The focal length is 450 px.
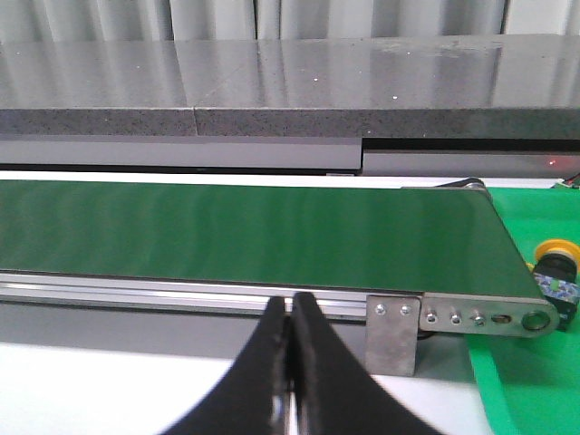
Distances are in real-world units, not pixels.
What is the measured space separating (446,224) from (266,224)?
148mm

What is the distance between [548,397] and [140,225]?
0.328 m

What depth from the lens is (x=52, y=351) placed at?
35.4 cm

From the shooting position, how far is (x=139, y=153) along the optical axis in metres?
0.641

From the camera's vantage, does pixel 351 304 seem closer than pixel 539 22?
Yes

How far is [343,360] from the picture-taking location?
0.081 metres

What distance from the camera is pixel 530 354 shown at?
32.9 cm

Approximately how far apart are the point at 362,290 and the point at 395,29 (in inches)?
40.98

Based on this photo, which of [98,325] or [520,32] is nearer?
[98,325]

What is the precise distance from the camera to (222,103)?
0.609 meters

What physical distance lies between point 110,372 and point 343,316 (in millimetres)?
179

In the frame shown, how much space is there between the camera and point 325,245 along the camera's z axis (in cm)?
34.5

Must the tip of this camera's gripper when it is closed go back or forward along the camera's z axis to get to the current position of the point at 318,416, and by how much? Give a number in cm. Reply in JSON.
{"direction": "back", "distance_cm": 5.1}

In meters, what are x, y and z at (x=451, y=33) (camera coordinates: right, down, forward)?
(0.424, -0.445, 1.158)

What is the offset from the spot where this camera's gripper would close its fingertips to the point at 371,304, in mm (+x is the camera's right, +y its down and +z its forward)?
(53, 33, 181)

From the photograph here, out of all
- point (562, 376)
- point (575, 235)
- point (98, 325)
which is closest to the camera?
point (562, 376)

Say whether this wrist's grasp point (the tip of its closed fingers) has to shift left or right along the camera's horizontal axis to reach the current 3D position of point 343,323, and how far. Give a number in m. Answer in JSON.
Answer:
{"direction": "right", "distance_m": 0.037}

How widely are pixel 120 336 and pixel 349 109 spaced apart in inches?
14.78

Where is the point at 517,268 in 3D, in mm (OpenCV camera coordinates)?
(158, 42, 309)

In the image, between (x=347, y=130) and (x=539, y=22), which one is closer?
(x=347, y=130)

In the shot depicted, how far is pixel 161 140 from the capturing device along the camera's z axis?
62.7cm

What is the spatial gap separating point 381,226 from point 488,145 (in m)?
0.309

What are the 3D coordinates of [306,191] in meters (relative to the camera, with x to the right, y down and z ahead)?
(0.019, -0.015, 0.424)

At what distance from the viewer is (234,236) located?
36.0 centimetres

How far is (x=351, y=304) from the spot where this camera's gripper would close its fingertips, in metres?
0.192

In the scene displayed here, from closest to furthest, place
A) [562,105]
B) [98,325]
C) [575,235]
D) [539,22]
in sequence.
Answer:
[98,325]
[575,235]
[562,105]
[539,22]

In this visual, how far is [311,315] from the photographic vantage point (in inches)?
3.91
